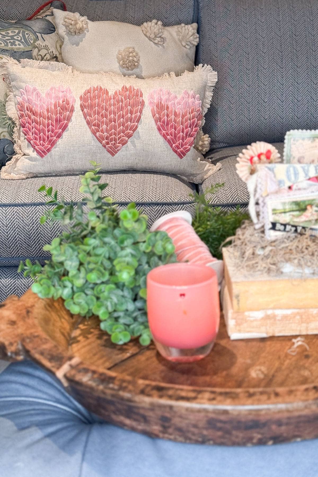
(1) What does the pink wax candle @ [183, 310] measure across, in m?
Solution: 0.08 m
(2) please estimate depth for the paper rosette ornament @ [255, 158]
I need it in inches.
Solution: 36 in
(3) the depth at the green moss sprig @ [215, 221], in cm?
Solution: 99 cm
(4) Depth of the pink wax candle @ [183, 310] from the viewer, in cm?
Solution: 81 cm
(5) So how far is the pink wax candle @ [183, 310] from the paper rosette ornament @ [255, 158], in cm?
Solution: 23 cm
